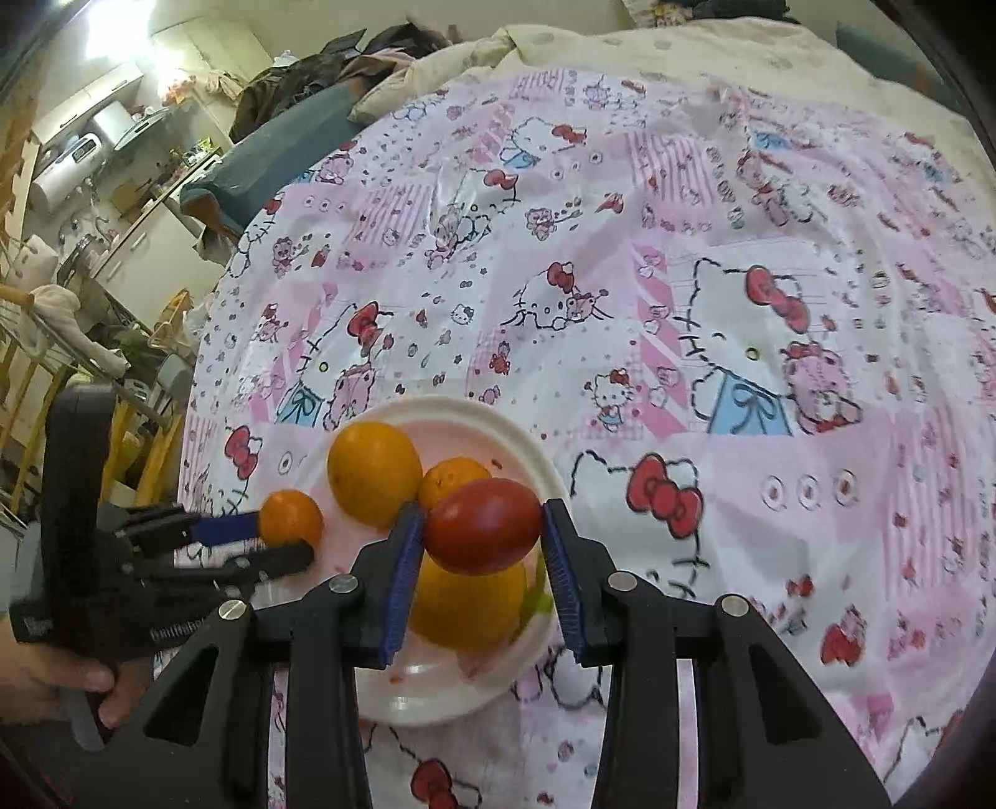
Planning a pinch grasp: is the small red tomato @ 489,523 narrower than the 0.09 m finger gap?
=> Yep.
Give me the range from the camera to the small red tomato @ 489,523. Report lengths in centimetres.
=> Roughly 11.1 cm.
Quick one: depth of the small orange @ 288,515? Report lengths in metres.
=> Roughly 0.194 m.
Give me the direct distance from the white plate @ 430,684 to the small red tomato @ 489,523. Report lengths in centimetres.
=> Roughly 12.3 cm.
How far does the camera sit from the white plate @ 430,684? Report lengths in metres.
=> Roughly 0.162 m.
